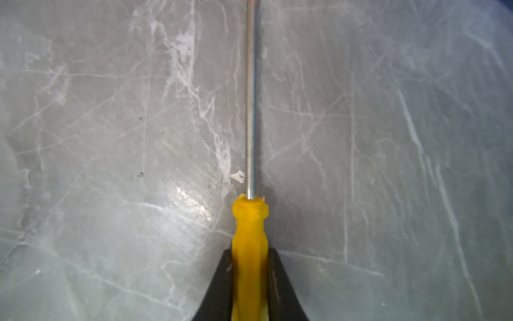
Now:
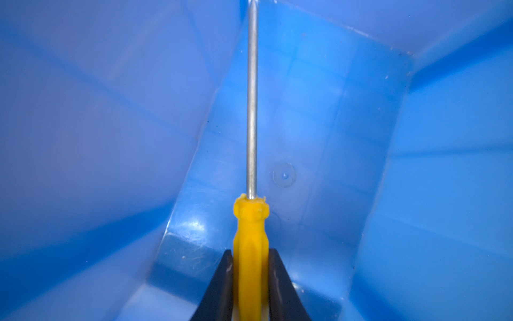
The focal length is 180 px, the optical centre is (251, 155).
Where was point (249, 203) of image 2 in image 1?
moved
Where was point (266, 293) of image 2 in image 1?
moved
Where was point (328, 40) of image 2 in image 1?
out of view
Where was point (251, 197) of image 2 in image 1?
moved
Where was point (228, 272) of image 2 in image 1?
on the gripper
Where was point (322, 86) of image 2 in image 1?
out of view
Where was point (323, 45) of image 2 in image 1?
out of view
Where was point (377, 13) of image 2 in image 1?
out of view
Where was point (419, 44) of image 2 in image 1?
out of view
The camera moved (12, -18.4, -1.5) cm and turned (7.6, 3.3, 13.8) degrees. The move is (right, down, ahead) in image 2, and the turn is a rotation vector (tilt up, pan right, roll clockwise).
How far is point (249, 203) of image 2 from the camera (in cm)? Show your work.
Match in image 1: it moved, so can't triangulate
Estimated depth ≈ 8.8 cm
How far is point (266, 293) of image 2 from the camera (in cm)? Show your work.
Match in image 1: it moved, so can't triangulate
Estimated depth ≈ 8.3 cm
